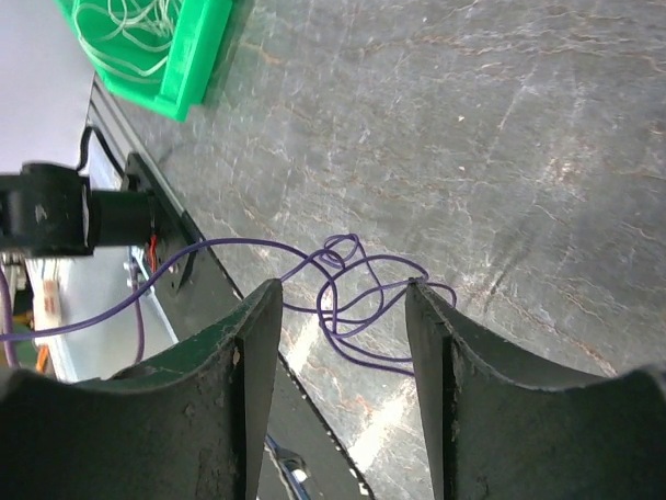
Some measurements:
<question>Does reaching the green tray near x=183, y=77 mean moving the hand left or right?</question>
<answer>left</answer>
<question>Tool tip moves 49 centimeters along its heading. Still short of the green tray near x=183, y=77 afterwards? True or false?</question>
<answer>false</answer>
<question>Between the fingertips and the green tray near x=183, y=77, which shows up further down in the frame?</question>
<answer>the fingertips</answer>
